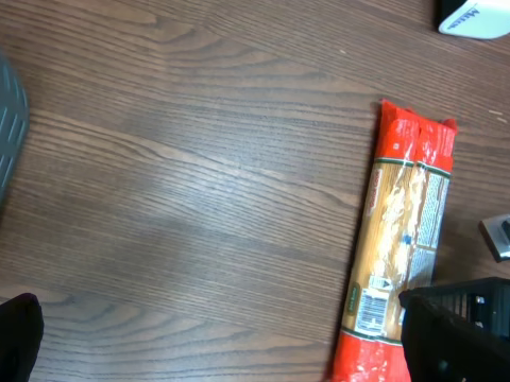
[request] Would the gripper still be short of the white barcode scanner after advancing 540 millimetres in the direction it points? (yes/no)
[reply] No
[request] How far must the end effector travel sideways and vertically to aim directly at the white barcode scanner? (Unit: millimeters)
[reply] 279 millimetres to the right, 77 millimetres up
